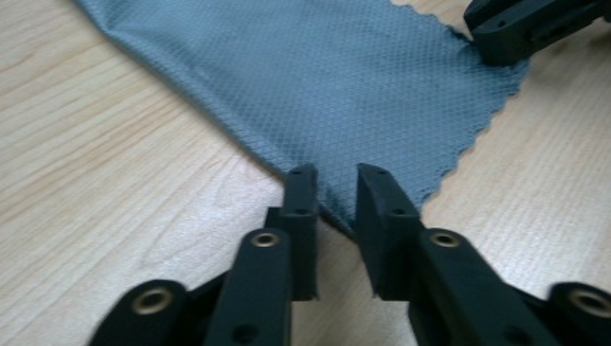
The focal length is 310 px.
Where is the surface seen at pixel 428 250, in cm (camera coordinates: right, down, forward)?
(2.5, 1.6, 6.3)

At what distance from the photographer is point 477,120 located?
13.4 centimetres

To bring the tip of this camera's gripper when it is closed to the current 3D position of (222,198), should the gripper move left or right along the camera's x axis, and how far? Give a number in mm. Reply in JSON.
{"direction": "left", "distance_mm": 41}

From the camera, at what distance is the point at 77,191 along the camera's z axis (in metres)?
0.12

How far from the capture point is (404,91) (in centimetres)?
14.1

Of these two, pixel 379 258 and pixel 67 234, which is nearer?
pixel 379 258

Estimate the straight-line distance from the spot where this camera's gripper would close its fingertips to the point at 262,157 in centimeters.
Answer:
3.1

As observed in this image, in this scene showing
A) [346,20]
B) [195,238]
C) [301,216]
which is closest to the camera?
[301,216]

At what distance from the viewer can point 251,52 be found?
154 mm

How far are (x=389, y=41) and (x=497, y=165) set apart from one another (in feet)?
0.27

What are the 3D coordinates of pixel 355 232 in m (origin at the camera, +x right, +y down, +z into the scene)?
(0.016, 0.020, 0.104)

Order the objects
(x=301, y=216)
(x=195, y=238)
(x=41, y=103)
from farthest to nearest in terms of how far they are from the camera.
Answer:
(x=41, y=103) > (x=195, y=238) > (x=301, y=216)

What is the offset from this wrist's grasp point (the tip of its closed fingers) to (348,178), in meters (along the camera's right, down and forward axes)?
(0.005, -0.006, -0.008)

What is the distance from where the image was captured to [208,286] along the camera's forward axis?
6.5 centimetres

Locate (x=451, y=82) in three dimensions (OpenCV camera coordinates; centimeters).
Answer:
(6.8, -4.2, 14.6)

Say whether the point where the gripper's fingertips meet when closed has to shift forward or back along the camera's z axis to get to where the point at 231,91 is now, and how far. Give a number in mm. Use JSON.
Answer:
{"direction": "forward", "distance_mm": 28}

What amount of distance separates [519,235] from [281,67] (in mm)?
121

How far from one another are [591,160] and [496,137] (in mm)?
37

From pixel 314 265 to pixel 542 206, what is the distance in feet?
0.32

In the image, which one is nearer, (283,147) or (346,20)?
(283,147)

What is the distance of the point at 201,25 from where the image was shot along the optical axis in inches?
6.49

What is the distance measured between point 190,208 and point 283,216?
57 millimetres

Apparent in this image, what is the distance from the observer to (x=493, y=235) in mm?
110

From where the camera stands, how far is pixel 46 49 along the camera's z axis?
15.5cm

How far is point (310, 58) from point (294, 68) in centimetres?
1.1

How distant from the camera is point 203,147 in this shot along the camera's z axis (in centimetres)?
12.8

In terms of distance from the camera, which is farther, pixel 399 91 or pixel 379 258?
pixel 399 91
